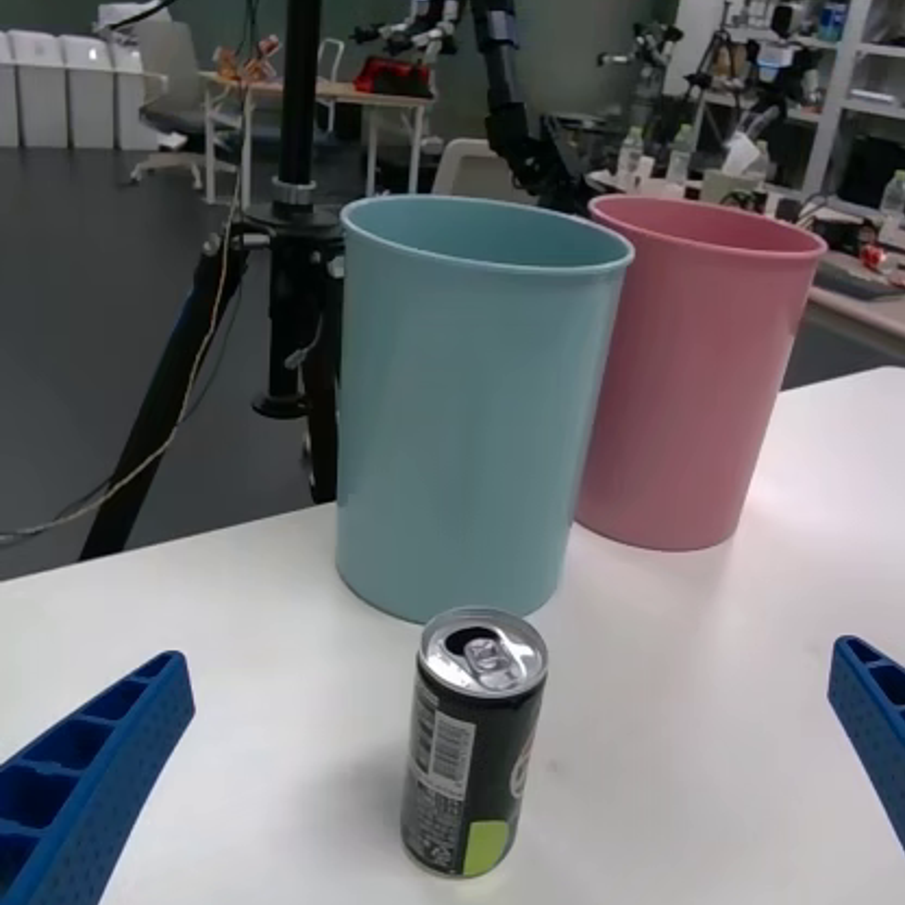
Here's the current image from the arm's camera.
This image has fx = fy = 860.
What's the overall length of the can at x=475, y=740?
1: 7.1 cm 2: 11.4 cm
Answer:
2: 11.4 cm
Test: the can at x=475, y=740 width greater than 2 cm?
1: Yes 2: No
Answer:
1: Yes
Of the can at x=475, y=740 and the blue bin at x=468, y=401, which sits deeper in the scene?
1: the blue bin 2: the can
Answer:
1: the blue bin
